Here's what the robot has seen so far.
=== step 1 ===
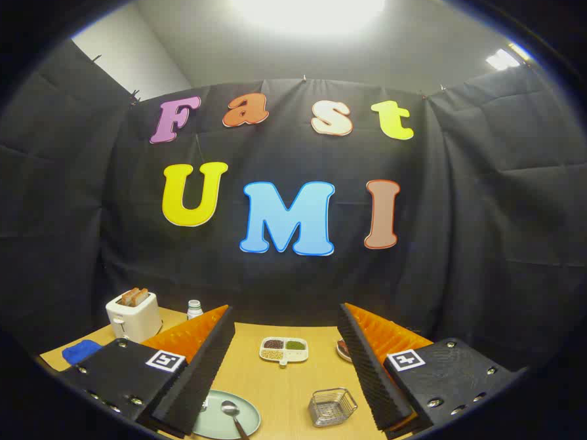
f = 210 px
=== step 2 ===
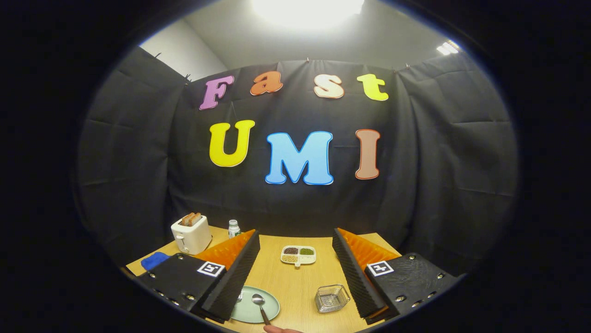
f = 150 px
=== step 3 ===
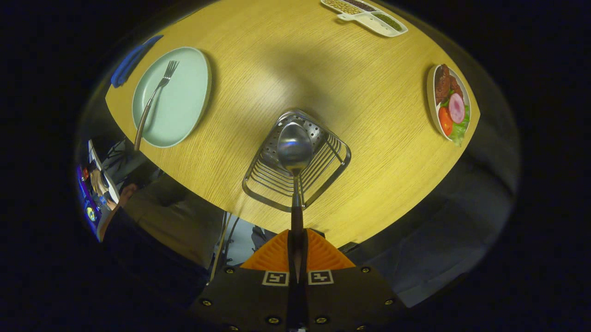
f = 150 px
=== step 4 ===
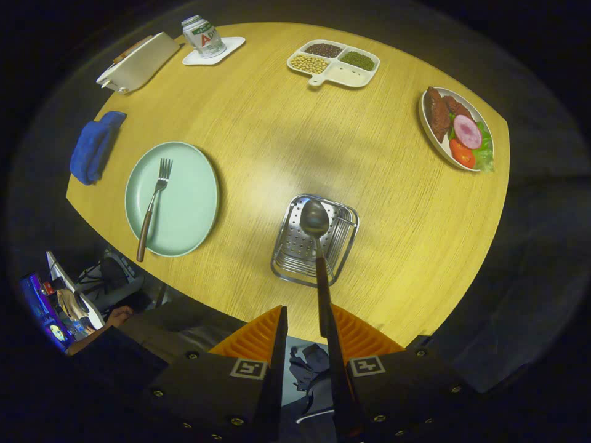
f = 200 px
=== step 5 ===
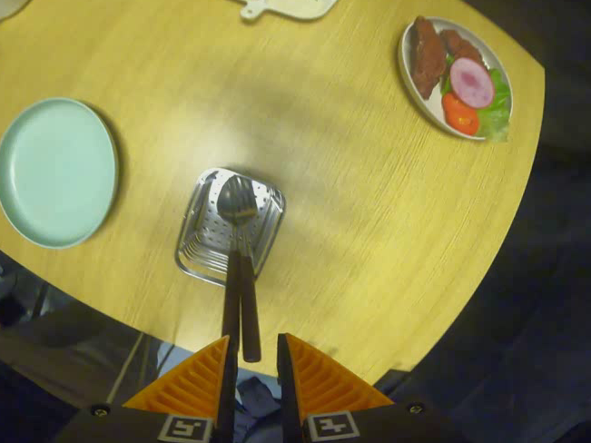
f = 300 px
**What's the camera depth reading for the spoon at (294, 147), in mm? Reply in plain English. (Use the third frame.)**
Its depth is about 165 mm.

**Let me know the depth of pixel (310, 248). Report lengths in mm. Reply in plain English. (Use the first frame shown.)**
It's 754 mm away.

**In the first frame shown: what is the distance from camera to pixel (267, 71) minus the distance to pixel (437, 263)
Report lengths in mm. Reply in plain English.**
Roughly 708 mm farther from the camera.

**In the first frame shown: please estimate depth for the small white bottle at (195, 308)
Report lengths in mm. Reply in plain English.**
I'd say 539 mm.

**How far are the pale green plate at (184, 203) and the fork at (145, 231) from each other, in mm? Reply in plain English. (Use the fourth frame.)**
About 90 mm.

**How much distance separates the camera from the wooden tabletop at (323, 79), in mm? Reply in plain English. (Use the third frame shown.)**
168 mm from the camera.

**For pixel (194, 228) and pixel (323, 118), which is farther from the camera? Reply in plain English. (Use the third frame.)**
Looks like pixel (194, 228).

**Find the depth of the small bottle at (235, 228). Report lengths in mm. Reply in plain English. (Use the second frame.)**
Looks like 548 mm.

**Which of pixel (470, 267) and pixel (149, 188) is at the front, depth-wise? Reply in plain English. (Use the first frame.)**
It looks like pixel (470, 267) is nearer.

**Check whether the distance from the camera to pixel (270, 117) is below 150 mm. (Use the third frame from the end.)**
nope

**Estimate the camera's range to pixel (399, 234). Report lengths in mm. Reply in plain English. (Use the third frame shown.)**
Looks like 483 mm.

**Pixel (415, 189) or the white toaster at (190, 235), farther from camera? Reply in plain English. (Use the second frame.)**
Pixel (415, 189) is the more distant one.

